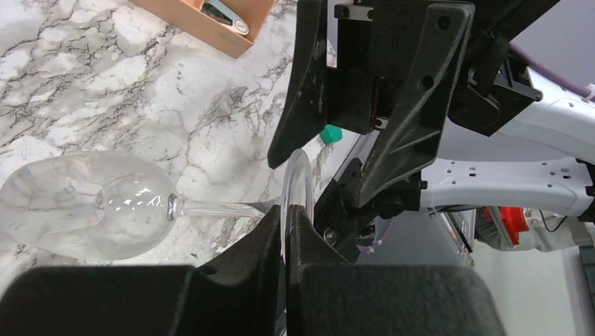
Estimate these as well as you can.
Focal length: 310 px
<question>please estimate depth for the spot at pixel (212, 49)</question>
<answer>43 cm</answer>
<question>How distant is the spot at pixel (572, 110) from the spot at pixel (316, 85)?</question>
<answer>25 cm</answer>
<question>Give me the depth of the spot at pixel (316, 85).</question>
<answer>23 cm</answer>
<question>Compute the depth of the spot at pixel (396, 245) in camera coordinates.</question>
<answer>64 cm</answer>
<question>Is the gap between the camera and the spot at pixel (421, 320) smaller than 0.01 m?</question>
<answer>no</answer>
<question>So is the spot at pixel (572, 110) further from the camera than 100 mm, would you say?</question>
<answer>yes</answer>
